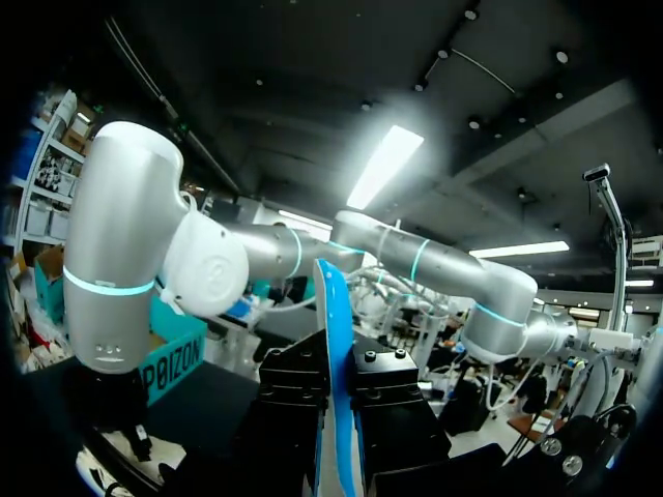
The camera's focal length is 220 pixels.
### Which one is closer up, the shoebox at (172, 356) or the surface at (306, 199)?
shoebox at (172, 356)

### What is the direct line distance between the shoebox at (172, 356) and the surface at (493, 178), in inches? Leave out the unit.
129.0

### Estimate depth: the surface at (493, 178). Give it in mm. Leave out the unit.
2178

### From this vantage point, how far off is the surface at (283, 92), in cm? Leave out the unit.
199.1

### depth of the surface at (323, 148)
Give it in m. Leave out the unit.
2.966

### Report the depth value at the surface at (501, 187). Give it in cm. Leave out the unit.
223.8

